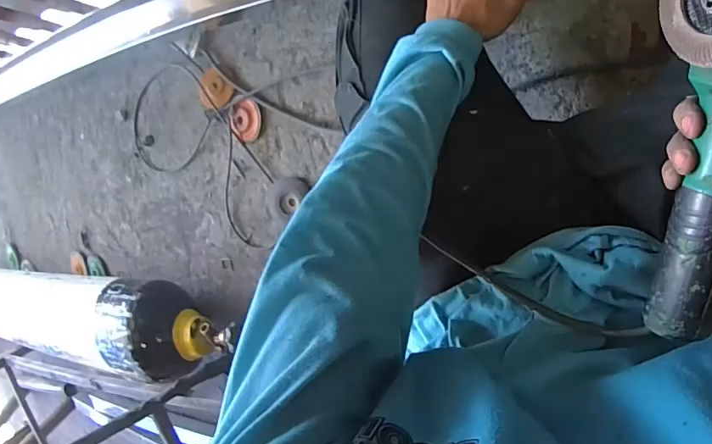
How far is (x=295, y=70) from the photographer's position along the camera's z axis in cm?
89.7

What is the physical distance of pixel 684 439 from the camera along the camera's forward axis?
9.34 inches

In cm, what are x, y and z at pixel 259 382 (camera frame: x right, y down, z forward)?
(-6.5, 9.8, 31.0)

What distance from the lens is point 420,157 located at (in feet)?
1.451

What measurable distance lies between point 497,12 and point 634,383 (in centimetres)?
37.3

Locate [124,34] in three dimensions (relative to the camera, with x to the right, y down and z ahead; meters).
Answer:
(-0.977, -0.666, 1.847)

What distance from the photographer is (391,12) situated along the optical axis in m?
0.547

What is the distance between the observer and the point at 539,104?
71.2 cm

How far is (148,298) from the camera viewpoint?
3.367 ft

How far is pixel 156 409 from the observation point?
911 mm

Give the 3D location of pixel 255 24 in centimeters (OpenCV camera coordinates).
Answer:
(-20.5, -34.9, 91.7)

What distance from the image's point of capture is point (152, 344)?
3.386 ft

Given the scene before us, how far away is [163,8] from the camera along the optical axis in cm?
176.9
